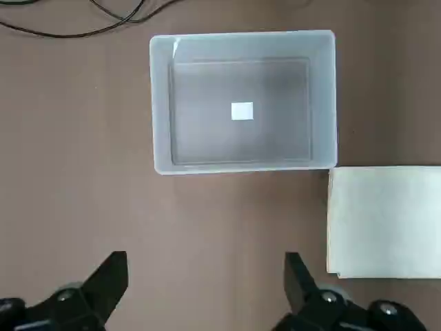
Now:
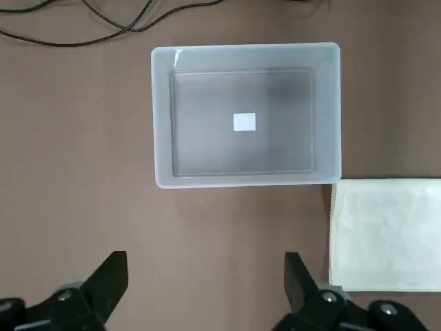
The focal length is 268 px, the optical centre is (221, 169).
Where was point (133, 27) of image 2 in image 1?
[132, 18]
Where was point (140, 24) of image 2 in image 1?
[139, 15]
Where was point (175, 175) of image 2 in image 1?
[174, 163]
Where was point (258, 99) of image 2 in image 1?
[256, 89]
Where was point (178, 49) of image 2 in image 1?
[176, 38]
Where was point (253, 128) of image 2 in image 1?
[251, 117]
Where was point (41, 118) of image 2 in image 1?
[42, 108]
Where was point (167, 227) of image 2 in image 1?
[166, 216]
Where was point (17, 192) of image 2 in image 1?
[18, 181]
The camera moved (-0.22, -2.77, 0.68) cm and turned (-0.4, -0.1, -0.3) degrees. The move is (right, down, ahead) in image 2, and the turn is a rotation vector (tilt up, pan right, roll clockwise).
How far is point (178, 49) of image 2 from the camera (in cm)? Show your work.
In image 1: (176, 38)
Lens distortion: small
Corrected for the turn = (176, 38) rotated by (0.4, 0.1, 0.3) degrees = (177, 35)
Parallax in y = 35 − 49 = -14 px
Pixels from centre = 35 − 169 = -134 px
Depth = (focal length × move down − pixels from centre × move ahead) / parallax = (268 × (-2.77) − (-134) × 0.68) / (-14) = (-742.36 − (-91.12)) / (-14) = -651.24 / (-14) = 46.5 cm
